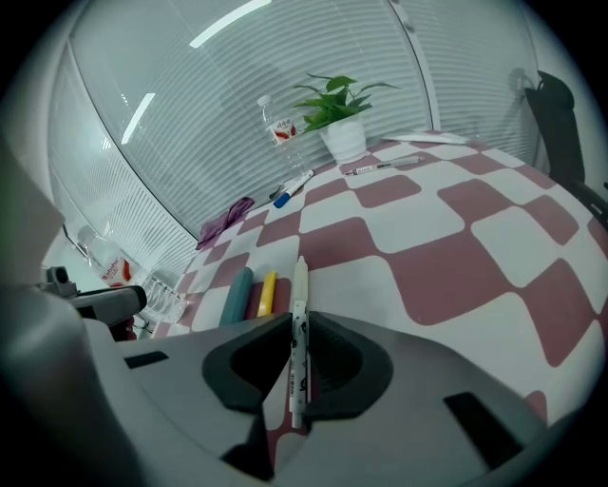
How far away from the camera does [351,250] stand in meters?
0.140

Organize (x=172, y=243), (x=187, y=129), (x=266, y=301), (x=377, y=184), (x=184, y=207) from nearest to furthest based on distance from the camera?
(x=266, y=301) → (x=377, y=184) → (x=187, y=129) → (x=184, y=207) → (x=172, y=243)

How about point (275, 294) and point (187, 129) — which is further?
point (187, 129)

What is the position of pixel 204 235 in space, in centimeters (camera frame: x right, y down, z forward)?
(-32.3, -1.9, 42.1)

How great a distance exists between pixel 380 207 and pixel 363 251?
0.228 feet

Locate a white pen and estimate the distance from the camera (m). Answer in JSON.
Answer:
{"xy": [301, 282], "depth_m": 0.134}

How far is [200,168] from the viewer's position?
1.412 ft

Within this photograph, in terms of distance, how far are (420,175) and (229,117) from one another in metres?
0.517

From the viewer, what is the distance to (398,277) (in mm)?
100

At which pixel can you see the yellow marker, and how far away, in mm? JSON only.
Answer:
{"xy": [267, 293], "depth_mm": 141}

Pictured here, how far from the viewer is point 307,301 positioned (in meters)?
0.127

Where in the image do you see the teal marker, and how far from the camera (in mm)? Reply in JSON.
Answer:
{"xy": [236, 295], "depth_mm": 145}

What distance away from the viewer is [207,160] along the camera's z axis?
41.4 cm

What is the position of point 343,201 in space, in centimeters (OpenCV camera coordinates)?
(6.2, -6.1, 21.0)

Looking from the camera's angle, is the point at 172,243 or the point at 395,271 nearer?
the point at 395,271

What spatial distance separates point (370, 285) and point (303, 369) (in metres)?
0.088

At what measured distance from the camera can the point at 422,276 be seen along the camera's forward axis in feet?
0.295

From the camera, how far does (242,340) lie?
0.061 metres

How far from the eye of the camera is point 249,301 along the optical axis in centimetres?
15.6

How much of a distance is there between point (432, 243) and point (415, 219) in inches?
1.38
